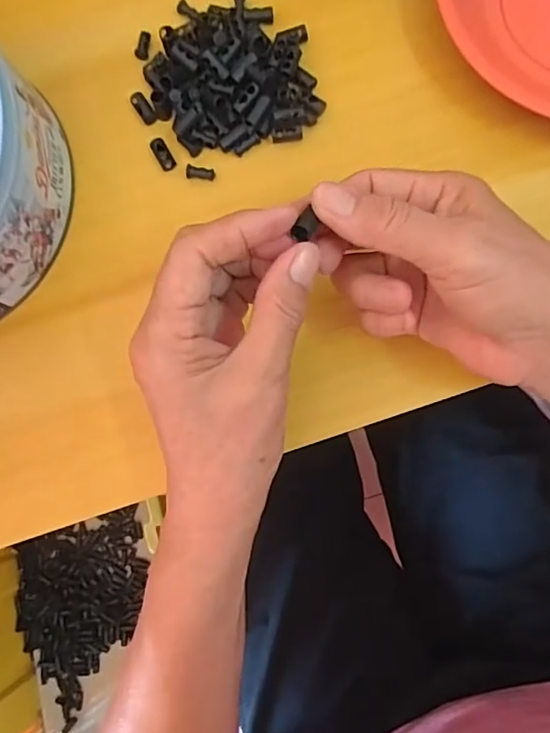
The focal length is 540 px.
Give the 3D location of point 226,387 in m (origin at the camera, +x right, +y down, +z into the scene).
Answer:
(-0.019, 0.008, 0.212)

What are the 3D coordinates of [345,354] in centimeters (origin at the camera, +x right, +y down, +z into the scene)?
(4.0, -0.7, 30.8)

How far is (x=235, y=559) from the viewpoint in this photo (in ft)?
0.783

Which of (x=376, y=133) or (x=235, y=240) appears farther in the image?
(x=376, y=133)

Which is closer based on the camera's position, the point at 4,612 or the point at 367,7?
the point at 367,7

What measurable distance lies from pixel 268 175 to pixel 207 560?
218 millimetres

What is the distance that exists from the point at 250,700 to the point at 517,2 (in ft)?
1.588

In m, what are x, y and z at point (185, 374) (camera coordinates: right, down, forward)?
(-0.035, 0.003, 0.209)

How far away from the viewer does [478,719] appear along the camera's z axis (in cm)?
33.6

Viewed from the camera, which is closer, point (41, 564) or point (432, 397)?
point (432, 397)

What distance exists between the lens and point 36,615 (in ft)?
2.602

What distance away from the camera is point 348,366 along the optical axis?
30.9 cm

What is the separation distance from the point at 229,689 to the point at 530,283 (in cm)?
23.2

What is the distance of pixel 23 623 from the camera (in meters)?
0.786

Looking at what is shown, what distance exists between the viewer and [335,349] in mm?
308

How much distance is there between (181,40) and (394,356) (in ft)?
0.734

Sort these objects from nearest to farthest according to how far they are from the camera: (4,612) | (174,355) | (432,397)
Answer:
(174,355)
(432,397)
(4,612)

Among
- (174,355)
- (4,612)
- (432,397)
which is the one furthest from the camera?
(4,612)

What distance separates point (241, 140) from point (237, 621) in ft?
0.862

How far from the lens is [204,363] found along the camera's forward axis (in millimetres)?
214

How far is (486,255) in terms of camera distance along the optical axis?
0.212m

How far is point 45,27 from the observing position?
322 millimetres

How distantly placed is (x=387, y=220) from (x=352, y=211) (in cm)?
1.6
